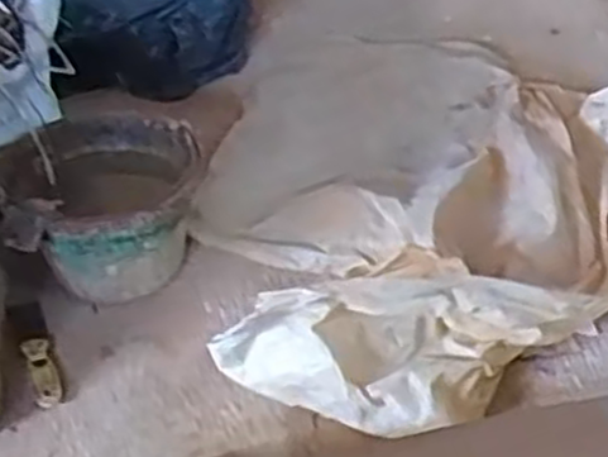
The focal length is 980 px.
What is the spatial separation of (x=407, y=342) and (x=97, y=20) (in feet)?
2.72

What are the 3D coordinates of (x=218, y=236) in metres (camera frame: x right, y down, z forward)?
(-0.113, 0.010, 1.306)

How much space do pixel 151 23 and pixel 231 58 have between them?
138 mm

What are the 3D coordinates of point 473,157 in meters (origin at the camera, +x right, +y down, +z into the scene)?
(0.233, -0.097, 1.341)

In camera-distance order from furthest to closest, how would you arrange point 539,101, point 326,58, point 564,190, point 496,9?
point 496,9, point 326,58, point 539,101, point 564,190

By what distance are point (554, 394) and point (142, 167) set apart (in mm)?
617

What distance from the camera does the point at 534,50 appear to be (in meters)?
1.74

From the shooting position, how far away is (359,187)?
1344 millimetres

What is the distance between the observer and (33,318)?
1.22 metres

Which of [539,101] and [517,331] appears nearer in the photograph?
[517,331]

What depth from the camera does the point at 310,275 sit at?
125.0 centimetres

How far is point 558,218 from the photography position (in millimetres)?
1216

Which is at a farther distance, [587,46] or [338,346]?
[587,46]

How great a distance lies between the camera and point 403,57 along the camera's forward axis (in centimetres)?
165.0

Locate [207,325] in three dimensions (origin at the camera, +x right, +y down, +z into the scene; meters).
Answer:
(-0.116, 0.118, 1.198)

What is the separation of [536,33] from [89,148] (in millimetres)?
899

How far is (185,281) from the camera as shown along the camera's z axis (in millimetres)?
1246

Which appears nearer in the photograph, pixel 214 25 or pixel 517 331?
pixel 517 331

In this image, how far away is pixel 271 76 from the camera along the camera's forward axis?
164.8cm

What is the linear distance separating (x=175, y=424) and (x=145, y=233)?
223mm

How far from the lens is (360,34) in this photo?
70.42 inches

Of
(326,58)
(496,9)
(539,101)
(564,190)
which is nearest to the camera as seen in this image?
(564,190)

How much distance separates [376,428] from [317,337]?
0.441ft
